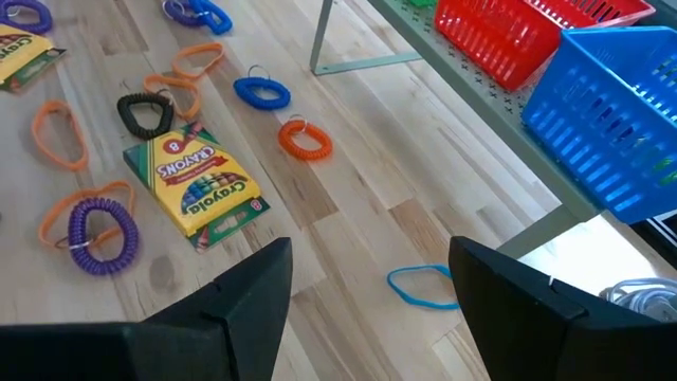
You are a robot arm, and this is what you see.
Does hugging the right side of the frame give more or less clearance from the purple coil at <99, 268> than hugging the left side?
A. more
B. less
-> A.
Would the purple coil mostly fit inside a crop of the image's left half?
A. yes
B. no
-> A.
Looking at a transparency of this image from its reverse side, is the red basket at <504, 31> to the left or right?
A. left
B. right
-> A.
